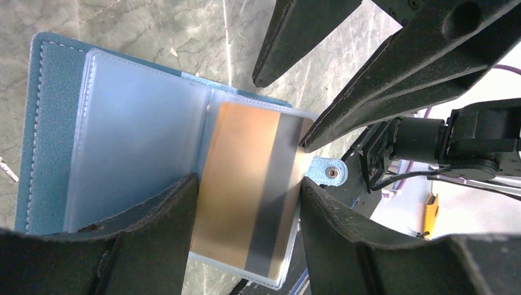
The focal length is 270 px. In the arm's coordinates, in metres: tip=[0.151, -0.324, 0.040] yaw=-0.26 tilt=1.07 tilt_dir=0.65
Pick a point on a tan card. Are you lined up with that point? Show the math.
Tan card: pixel (257, 161)
Spot straight below the gripper: (248, 180)
Gap right in the picture ≈ -0.001 m
Gap up in the picture ≈ 0.012 m
Picture right, in the arm's axes = (cos(yaw), sin(yaw)) = (cos(-0.26), sin(-0.26)) = (0.966, -0.257)
Picture up, in the arm's axes = (-sin(yaw), cos(yaw)) = (0.257, 0.966)
Move = gap right × picture right + gap up × picture up = -0.001 × (0.966, -0.257) + 0.012 × (0.257, 0.966) = (0.002, 0.012) m
Target = tip + move = (0.151, -0.324) + (0.002, 0.012) = (0.153, -0.312) m
Length of the move = √(0.002² + 0.012²) = 0.012 m
Lined up (within 0.02 m)? 0.012 < 0.02, so yes
